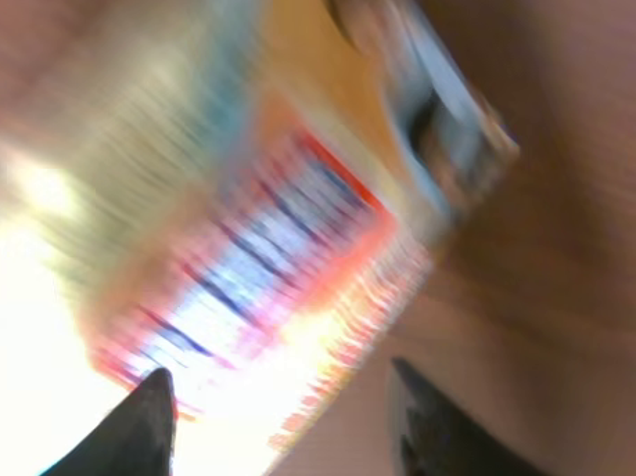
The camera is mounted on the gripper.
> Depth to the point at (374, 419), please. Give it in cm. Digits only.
20.1
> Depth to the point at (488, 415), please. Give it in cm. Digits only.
22.7
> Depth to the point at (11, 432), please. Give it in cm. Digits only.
14.1
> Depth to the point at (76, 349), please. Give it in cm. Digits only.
14.6
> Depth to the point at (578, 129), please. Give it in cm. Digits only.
22.1
